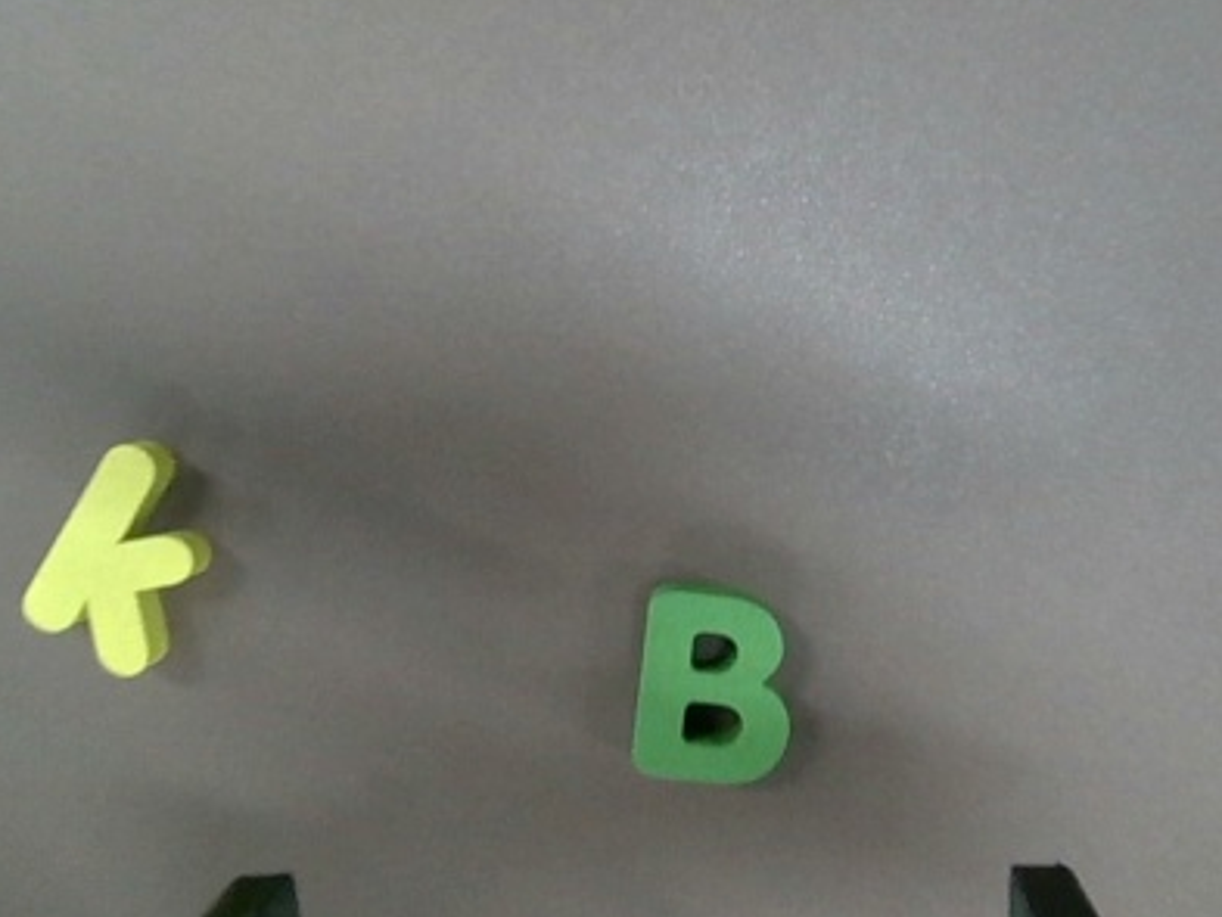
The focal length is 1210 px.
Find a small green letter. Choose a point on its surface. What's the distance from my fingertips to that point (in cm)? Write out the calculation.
Where the fingertips would meet: at (657, 890), depth ≈ 16.4 cm
Small green letter: at (713, 725), depth ≈ 19.7 cm
Forward = object depth - fingertip depth = 19.7 - 16.4 = 3.3 cm
Right of the fingertips ≈ 0.7 cm
Down from the fingertips ≈ -1.5 cm
Total distance = sqrt(forward^2 + right^2 + down^2) = sqrt(3.3^2 + 0.7^2 + (-1.5)^2) = 3.7 cm
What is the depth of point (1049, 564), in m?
0.199
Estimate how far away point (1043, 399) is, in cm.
19.7
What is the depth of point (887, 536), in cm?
19.8
